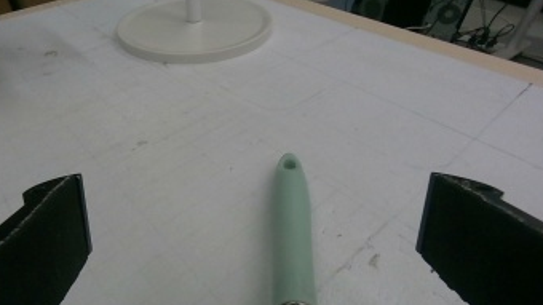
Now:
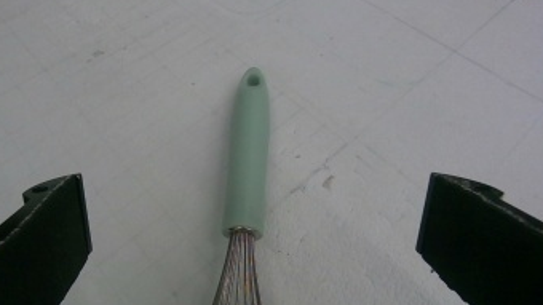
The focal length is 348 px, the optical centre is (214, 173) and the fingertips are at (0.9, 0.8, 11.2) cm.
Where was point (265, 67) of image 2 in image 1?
[299, 154]
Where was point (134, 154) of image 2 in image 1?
[177, 232]
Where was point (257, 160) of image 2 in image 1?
[301, 237]
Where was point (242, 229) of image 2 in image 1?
[295, 304]
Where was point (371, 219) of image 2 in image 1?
[426, 299]
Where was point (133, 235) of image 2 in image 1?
out of view
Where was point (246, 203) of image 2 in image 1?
[297, 277]
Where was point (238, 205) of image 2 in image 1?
[288, 279]
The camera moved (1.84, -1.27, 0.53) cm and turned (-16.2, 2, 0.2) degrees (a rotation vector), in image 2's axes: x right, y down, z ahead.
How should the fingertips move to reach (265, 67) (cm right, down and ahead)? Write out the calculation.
In image 1: (299, 154)
Lens distortion: small
Corrected for the turn = (299, 154) rotated by (16.2, -2, -0.2) degrees = (290, 51)
Parallax in x = 290 − 265 = 25 px
Pixels from centre = 290 − 214 = 76 px
Depth = (focal length × move right − pixels from centre × move ahead) / parallax = (348 × 1.84 − 76 × 0.53) / 25 = (640.32 − 40.28) / 25 = 600.04 / 25 = 24.0 cm
Right of the camera = (x − centre x) × depth / focal length = (265 − 214) × 24.0 / 348 = 3.5 cm
Down from the camera = (y − centre y) × depth / focal length = (67 − 173) × 24.0 / 348 = -7.3 cm
Offset = (right, down, depth) − fingertips = (3.5, -7.3, 24.0) − (0.9, 0.8, 11.2) = (2.6, -8.1, 12.8) cm
Between the fingers? no
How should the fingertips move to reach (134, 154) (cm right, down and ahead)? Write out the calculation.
In image 1: (177, 232)
Lens distortion: small
Corrected for the turn = (177, 232) rotated by (16.2, -2, -0.2) degrees = (165, 133)
Parallax in x = 165 − 134 = 31 px
Pixels from centre = 165 − 214 = -49 px
Depth = (focal length × move right − pixels from centre × move ahead) / parallax = (348 × 1.84 − (-49) × 0.53) / 31 = (640.32 − (-25.97)) / 31 = 666.29 / 31 = 21.5 cm
Right of the camera = (x − centre x) × depth / focal length = (134 − 214) × 21.5 / 348 = -4.9 cm
Down from the camera = (y − centre y) × depth / focal length = (154 − 173) × 21.5 / 348 = -1.2 cm
Offset = (right, down, depth) − fingertips = (-4.9, -1.2, 21.5) − (0.9, 0.8, 11.2) = (-5.8, -2.0, 10.3) cm
Between the fingers? no
